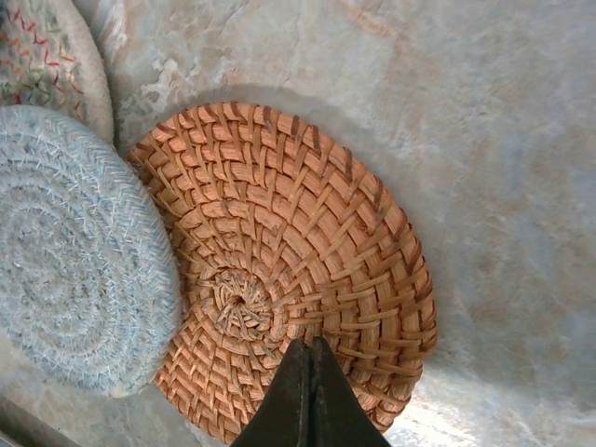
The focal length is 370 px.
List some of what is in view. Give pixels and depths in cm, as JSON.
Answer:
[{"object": "woven wicker coaster", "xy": [298, 233], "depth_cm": 9.2}, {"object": "blue-grey coaster", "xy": [65, 251], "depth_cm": 11.8}]

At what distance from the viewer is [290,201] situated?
9.1 centimetres

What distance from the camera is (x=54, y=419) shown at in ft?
0.576

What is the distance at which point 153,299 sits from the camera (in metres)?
0.105

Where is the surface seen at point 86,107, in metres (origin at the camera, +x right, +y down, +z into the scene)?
(-0.066, -0.036, 0.111)

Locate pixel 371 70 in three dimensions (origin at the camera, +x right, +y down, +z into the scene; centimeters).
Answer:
(1.5, -3.4, 8.1)

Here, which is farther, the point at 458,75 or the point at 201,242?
the point at 201,242

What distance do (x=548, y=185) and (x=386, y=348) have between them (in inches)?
1.97

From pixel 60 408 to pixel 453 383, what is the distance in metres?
0.180

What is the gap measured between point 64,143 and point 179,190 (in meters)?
0.037

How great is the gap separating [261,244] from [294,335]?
2.6 cm

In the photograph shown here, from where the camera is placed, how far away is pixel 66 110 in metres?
0.115

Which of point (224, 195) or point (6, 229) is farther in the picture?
point (6, 229)

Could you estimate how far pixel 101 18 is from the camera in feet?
0.361

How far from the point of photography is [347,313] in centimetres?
9.0

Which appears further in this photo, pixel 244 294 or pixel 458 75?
pixel 244 294

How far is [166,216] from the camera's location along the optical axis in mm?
110

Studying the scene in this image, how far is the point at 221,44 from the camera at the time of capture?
9.5cm
